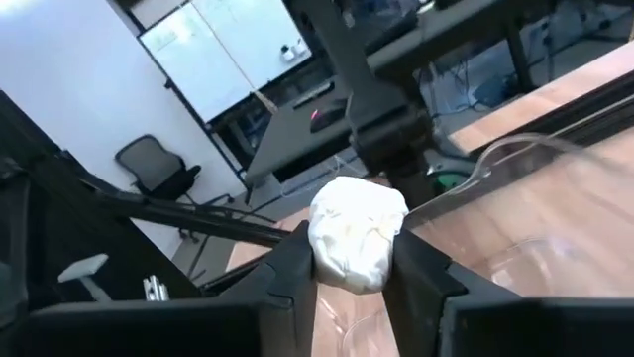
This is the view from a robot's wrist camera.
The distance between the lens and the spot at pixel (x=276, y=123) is 1.03 m.
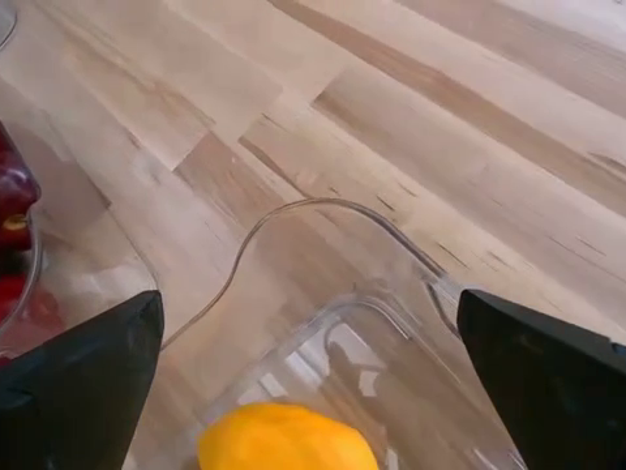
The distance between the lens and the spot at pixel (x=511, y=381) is 0.09 m.
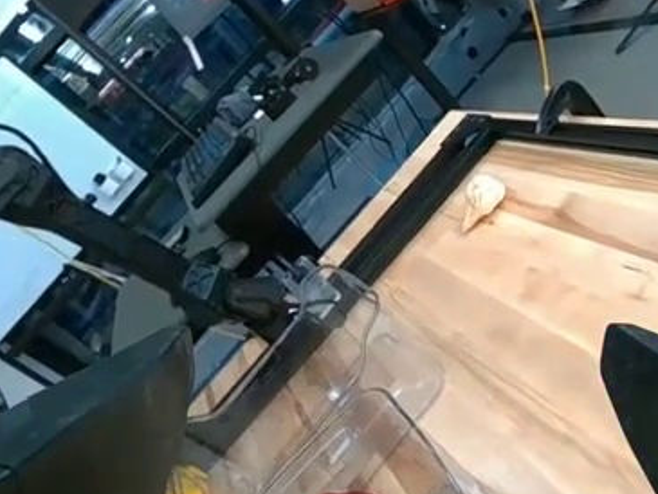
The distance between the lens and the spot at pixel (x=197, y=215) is 1.05 m.
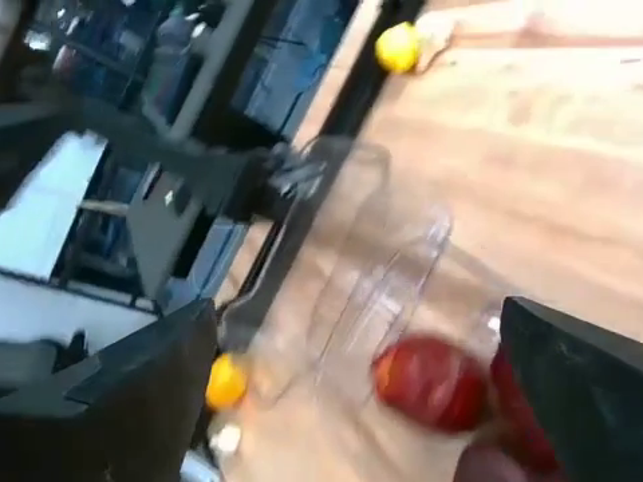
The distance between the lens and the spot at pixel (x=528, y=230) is 0.36 m.
